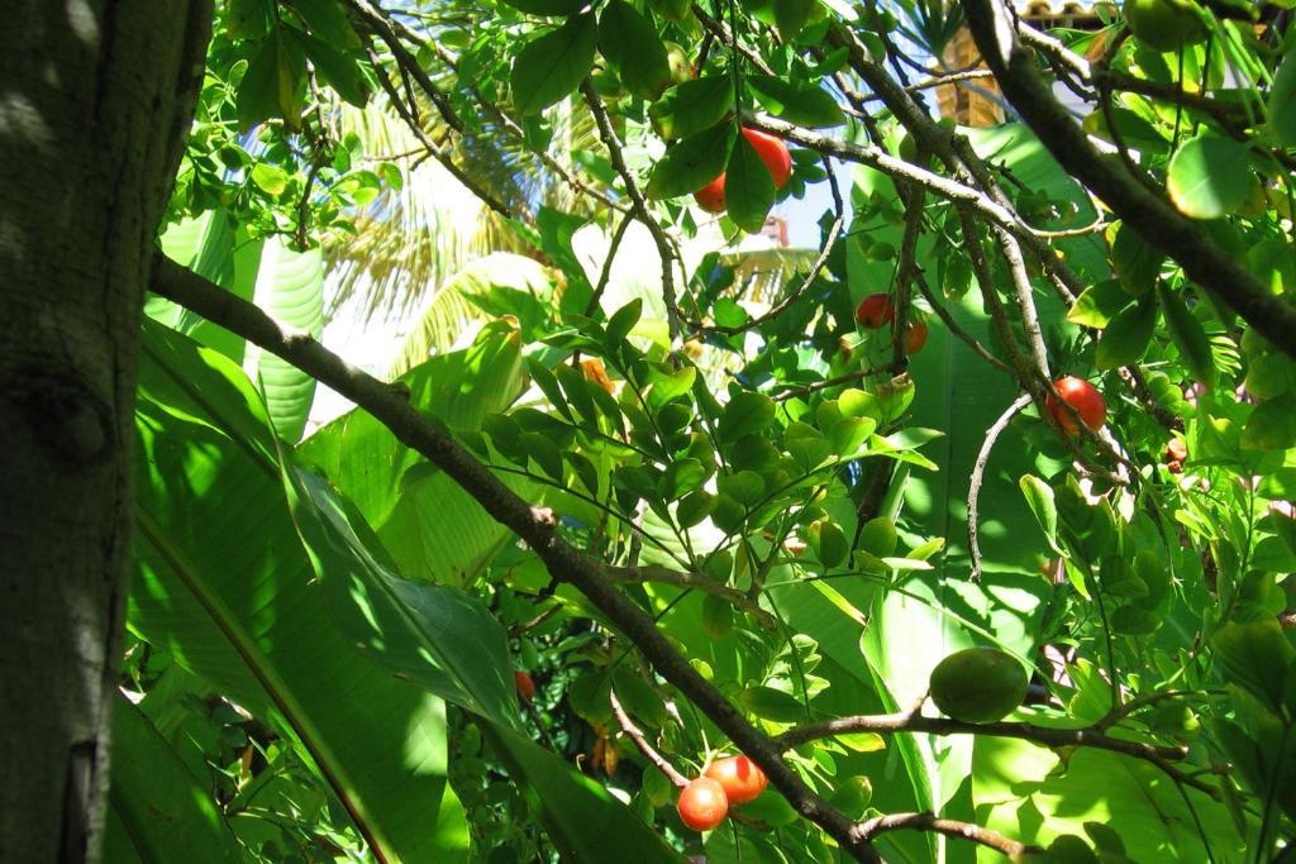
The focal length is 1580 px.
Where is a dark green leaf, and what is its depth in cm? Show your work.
Pixel: (1187, 335)
Opposite edges: (1162, 283), (1211, 386)
Apparent size = √((1211 − 1162)² + (386 − 283)²) = 114 px
Actual size ≈ 5.7 cm
Distance = focal length × actual size ÷ apparent size = 1580 × 5.7 ÷ 114 = 79.0 cm
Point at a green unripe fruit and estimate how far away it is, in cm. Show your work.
Pixel: (978, 686)
Opposite edges: (932, 687), (1027, 682)
Apparent size = √((1027 − 932)² + (687 − 682)²) = 95 px
Actual size ≈ 4.6 cm
Distance = focal length × actual size ÷ apparent size = 1580 × 4.6 ÷ 95 = 76.5 cm
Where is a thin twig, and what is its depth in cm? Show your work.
Pixel: (997, 731)
Opposite edges: (780, 735), (1216, 789)
Apparent size = √((1216 − 780)² + (789 − 735)²) = 439 px
Actual size ≈ 21.7 cm
Distance = focal length × actual size ÷ apparent size = 1580 × 21.7 ÷ 439 = 78.1 cm
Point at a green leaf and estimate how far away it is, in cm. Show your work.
Pixel: (428, 497)
Opposite edges: (396, 562), (490, 324)
Apparent size = √((490 − 396)² + (562 − 324)²) = 256 px
Actual size ≈ 23.4 cm
Distance = focal length × actual size ÷ apparent size = 1580 × 23.4 ÷ 256 = 144.4 cm
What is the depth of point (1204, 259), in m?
0.629
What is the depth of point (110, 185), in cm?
64.6
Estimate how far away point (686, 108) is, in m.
0.965
